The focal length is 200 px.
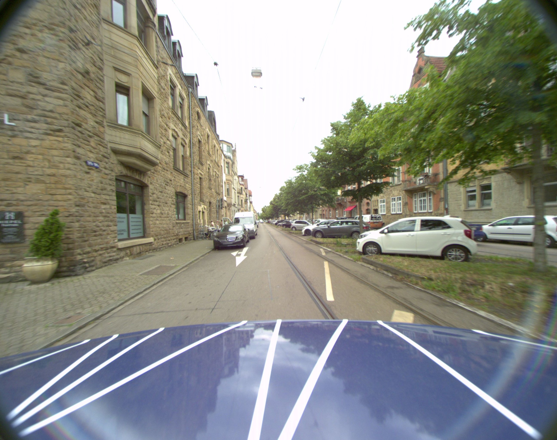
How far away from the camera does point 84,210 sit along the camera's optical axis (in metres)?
5.96

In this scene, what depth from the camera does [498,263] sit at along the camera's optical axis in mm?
6239

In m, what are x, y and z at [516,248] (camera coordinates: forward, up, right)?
(9.41, -1.25, 11.39)

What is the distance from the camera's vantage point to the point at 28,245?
515 cm

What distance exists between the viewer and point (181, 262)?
8.21 m

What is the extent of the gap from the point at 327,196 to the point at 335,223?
6.84 metres

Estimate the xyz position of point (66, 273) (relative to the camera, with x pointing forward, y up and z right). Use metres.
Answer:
(5.45, -1.43, -5.94)

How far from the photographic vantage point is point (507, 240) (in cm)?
998

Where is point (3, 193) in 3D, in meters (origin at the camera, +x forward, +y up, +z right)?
(4.93, 0.72, -6.95)

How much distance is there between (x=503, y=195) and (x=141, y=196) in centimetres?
2231

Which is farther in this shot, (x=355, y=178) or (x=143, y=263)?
(x=355, y=178)

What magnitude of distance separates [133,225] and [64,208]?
3254 millimetres

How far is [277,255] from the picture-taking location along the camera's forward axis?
374 inches

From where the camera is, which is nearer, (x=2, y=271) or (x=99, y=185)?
(x=2, y=271)

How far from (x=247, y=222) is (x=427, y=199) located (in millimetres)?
17870

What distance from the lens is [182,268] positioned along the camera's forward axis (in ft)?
23.9

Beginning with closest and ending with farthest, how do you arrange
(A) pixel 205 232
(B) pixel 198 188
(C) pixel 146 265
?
(C) pixel 146 265, (B) pixel 198 188, (A) pixel 205 232

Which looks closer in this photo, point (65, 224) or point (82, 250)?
point (65, 224)

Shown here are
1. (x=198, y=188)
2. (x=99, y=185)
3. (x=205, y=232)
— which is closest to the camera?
(x=99, y=185)

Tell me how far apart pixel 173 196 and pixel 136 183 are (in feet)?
11.4

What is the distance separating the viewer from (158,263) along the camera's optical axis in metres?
7.88

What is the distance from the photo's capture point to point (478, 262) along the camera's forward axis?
21.4 ft

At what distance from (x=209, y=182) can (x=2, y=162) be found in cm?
1624
